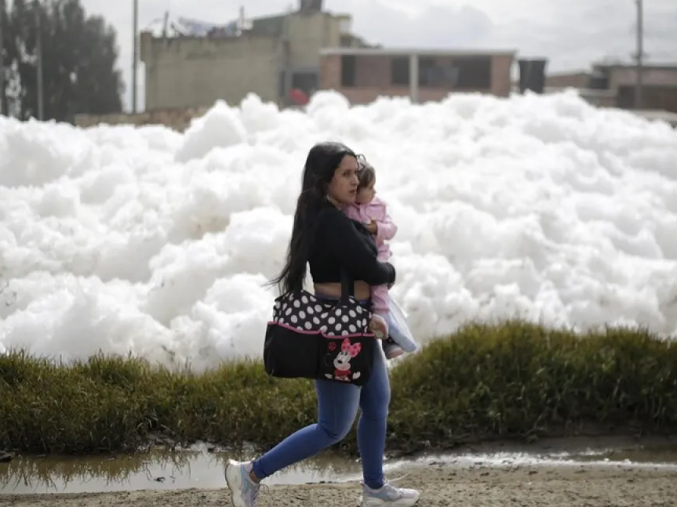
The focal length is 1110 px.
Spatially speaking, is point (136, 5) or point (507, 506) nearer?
point (507, 506)

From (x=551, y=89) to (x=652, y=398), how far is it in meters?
42.3

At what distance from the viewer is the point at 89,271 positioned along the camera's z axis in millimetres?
8505

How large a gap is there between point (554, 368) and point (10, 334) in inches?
135

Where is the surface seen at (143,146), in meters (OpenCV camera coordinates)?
(-1.87, -1.02, 10.67)

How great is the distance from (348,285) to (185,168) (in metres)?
5.86

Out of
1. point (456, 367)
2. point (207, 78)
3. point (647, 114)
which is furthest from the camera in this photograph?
point (207, 78)

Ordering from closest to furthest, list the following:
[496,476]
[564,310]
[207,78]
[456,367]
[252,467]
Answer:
[252,467] < [496,476] < [456,367] < [564,310] < [207,78]

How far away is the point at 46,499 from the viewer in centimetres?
505

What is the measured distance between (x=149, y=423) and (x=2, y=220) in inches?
133

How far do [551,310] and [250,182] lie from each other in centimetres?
266

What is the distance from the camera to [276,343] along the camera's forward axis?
4283 mm

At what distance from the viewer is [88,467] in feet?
18.5

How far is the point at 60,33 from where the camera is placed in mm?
15587

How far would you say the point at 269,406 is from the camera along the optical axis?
6195mm

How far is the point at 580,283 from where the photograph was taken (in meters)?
8.23

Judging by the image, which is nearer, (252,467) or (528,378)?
(252,467)

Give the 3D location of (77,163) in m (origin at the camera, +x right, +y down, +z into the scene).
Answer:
(-2.32, -0.80, 9.87)

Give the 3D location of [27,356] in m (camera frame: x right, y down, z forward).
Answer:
(-1.86, 0.62, 6.68)

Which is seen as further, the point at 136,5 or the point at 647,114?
the point at 647,114

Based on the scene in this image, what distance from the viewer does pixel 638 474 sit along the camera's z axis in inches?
221

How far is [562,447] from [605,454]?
9.2 inches

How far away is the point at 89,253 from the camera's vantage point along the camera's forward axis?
8.55m
